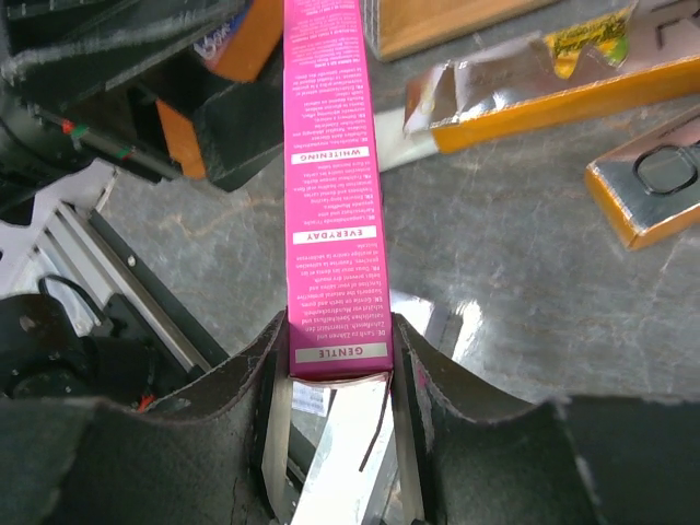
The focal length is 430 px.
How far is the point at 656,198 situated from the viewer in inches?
8.38

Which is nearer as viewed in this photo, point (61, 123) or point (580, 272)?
point (61, 123)

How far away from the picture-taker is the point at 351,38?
16.0 cm

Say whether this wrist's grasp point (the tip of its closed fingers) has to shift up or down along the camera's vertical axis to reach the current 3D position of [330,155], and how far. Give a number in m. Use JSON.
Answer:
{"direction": "up", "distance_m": 0.057}

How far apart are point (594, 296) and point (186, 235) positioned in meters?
0.368

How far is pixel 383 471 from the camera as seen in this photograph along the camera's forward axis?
0.856 feet

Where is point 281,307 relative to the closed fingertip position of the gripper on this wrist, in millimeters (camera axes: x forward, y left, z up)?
(212, 54, -17)

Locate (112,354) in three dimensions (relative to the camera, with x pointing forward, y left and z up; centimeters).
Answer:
(36.5, 20.3, -7.9)

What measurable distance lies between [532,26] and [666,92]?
0.363 ft

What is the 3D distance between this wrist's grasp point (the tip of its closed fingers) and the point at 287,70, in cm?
9.5

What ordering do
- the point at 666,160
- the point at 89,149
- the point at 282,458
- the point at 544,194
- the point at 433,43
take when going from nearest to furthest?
the point at 282,458, the point at 89,149, the point at 666,160, the point at 544,194, the point at 433,43

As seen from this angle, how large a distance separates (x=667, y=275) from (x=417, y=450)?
0.223 metres

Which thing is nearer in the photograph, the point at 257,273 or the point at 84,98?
the point at 84,98

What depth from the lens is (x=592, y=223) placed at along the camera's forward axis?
0.857 feet

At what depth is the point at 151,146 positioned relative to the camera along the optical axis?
228 millimetres

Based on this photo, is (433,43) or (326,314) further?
(433,43)

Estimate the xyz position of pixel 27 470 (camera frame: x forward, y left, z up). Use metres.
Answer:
(0.031, 0.023, -0.015)

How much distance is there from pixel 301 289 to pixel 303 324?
0.43 inches

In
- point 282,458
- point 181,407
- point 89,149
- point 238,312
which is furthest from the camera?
point 238,312

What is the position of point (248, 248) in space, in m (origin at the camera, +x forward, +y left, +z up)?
(0.394, 0.091, 0.013)

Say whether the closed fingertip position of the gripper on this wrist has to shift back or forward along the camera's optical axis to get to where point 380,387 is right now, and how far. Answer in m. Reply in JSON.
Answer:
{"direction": "forward", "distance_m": 0.113}

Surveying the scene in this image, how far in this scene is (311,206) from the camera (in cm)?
14.0

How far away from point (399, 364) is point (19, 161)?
0.209m

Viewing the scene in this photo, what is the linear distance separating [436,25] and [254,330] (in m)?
0.290

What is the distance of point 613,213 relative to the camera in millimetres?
236

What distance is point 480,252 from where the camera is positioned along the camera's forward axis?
290mm

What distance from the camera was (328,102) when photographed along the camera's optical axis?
0.500 feet
